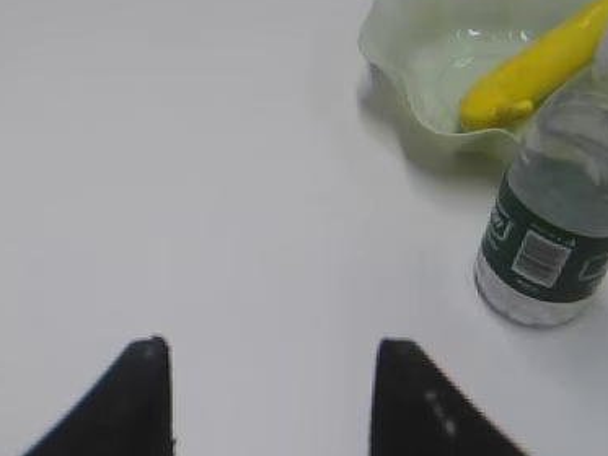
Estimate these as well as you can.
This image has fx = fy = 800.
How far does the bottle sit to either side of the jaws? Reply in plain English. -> 133 millimeters to the right to line up with the bottle.
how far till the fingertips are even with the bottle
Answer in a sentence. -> I'd say 224 millimeters.
